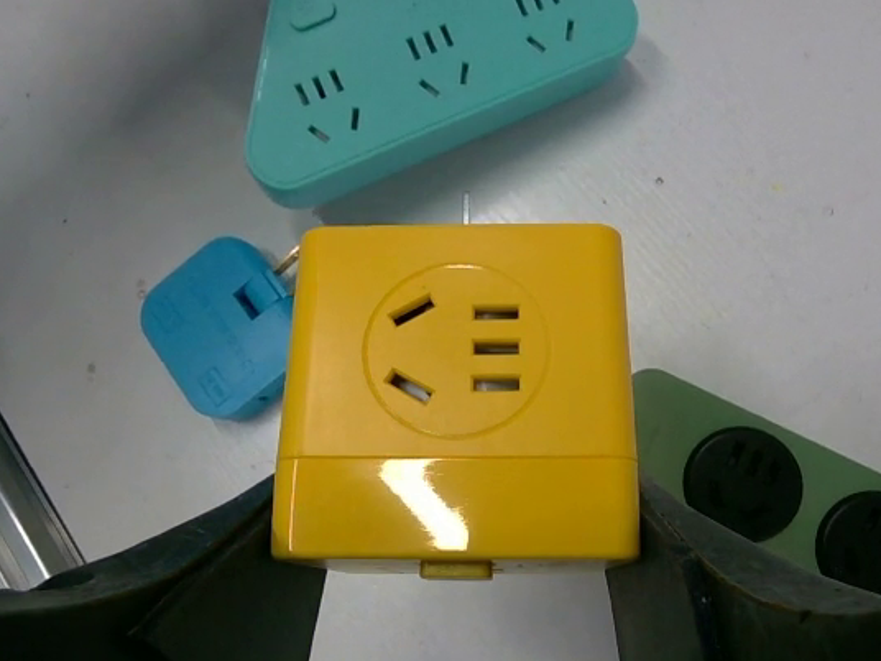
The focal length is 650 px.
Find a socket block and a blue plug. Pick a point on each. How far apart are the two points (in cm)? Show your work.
Socket block: pixel (375, 83), depth ≈ 23.9 cm
Blue plug: pixel (216, 318), depth ≈ 25.5 cm
Difference across the image ≈ 10.8 cm
Depth difference = 25.5 − 23.9 = 1.6 cm
Straight-line distance = √(difference across the image² + depth difference²) = √(10.8² + 1.6²) = 10.9 cm
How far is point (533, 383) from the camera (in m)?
0.104
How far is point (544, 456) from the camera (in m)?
0.101
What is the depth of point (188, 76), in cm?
29.1
